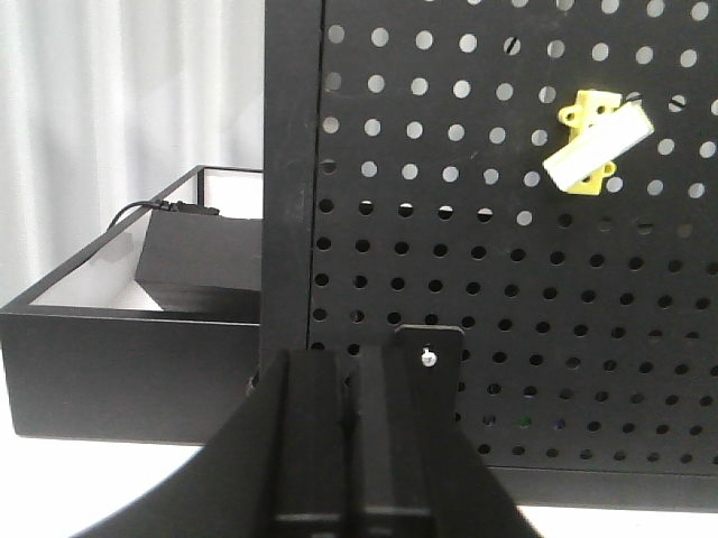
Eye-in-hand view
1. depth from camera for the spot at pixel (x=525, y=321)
236 millimeters.
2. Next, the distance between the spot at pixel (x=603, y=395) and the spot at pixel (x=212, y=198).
549 millimeters.
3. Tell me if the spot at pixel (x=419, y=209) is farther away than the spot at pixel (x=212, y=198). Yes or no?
No.
